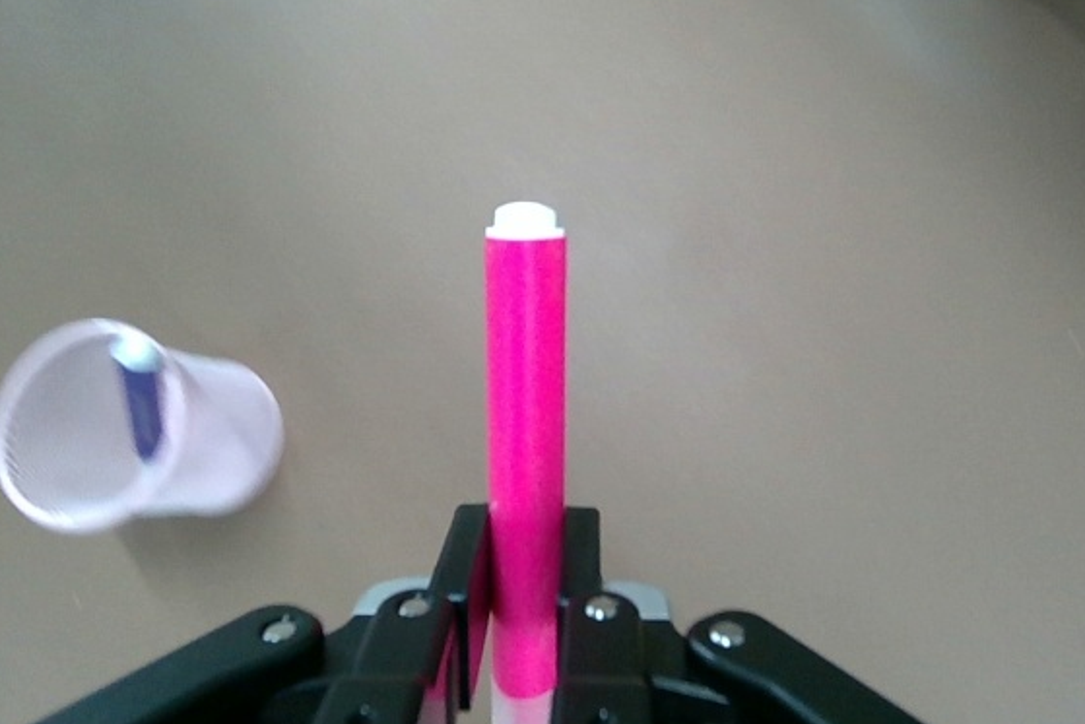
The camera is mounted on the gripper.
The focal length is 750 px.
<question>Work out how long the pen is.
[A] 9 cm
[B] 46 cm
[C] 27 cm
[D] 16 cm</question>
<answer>[A]</answer>
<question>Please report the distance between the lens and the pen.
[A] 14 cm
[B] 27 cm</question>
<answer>[A]</answer>
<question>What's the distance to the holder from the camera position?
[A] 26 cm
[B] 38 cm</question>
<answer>[B]</answer>
